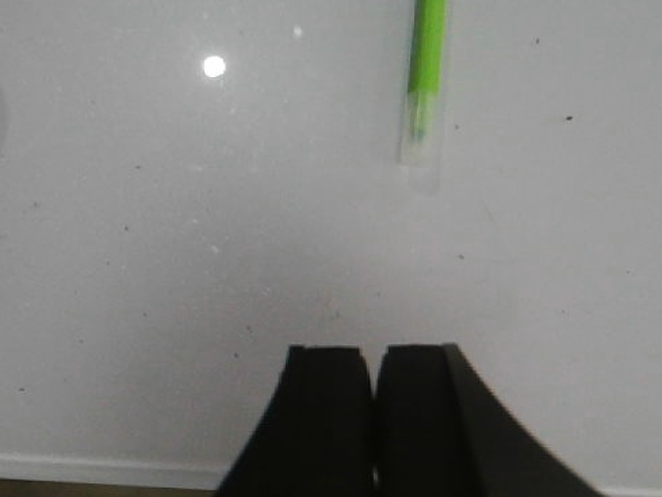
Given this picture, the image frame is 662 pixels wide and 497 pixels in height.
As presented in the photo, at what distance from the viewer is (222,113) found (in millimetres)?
343

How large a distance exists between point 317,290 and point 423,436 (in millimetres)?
221

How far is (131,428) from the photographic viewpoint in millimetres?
304

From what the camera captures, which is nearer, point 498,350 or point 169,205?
point 498,350

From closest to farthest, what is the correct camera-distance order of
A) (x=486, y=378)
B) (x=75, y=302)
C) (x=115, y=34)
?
(x=486, y=378), (x=75, y=302), (x=115, y=34)

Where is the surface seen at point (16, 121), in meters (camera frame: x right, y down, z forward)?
(-0.161, -0.066, 0.353)

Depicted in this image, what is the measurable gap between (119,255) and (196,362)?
0.066 meters

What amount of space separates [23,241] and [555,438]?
265 millimetres

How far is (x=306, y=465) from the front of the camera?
84mm

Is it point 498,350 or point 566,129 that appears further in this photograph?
point 566,129

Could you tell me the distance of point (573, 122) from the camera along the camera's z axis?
325mm

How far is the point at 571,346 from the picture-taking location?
0.299m

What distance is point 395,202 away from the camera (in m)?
0.321

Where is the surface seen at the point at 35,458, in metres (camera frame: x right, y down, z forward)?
(-0.128, 0.091, 0.305)

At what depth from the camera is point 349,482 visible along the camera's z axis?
0.264 feet

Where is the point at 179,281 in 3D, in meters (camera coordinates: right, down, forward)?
(-0.071, 0.015, 0.320)

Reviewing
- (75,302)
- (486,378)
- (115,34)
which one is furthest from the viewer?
(115,34)

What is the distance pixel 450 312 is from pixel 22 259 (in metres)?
0.206

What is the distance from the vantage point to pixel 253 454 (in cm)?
8.7

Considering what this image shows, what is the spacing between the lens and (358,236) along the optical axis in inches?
12.53

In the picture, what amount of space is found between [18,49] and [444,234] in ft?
0.816

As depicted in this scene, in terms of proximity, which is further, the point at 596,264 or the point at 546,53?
the point at 546,53

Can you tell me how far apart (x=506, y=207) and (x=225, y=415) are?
0.162 m
